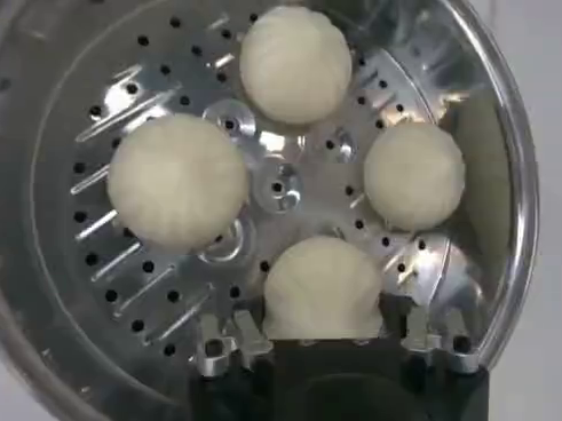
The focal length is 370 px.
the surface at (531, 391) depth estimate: 14.1 inches
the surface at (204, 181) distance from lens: 7.5 inches
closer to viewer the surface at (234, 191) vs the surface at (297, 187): The surface at (234, 191)
